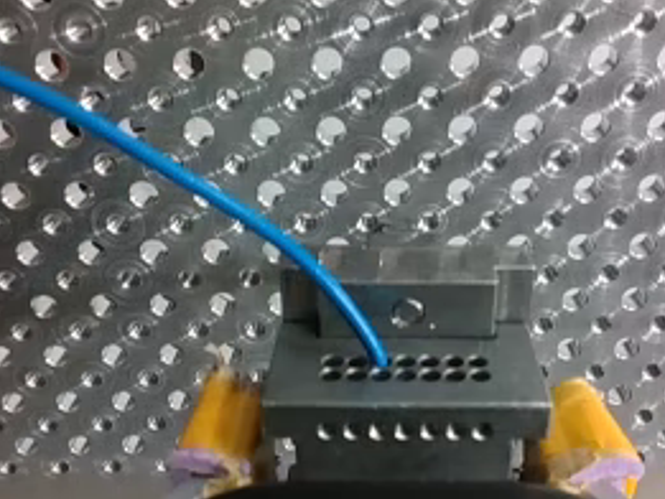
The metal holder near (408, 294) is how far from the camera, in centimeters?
12.0 cm.
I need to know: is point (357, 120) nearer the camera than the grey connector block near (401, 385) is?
No.
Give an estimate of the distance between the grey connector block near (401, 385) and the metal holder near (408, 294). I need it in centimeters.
1.4 cm.
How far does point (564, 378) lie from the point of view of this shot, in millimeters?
268 mm.
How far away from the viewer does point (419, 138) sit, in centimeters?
23.5 cm.
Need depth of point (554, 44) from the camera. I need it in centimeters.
22.0 cm.
